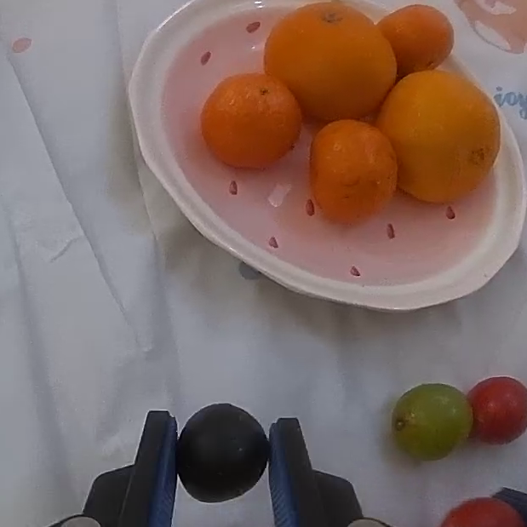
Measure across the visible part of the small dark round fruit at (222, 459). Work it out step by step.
Physical span ≈ 2.3 cm
Opposite edges: (222, 403), (222, 501)
Span in pixels = 501 - 403 = 98 px
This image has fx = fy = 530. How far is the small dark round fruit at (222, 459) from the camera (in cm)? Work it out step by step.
Depth = focal length · physical span / span in pixels = 530 · 2.3 / 98 = 12.4 cm
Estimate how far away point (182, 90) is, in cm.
23.5
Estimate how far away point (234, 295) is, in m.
0.206
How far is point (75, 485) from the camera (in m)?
0.165
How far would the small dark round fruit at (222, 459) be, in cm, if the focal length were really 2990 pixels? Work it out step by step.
Depth = focal length · physical span / span in pixels = 2990 · 2.3 / 98 = 70.2 cm
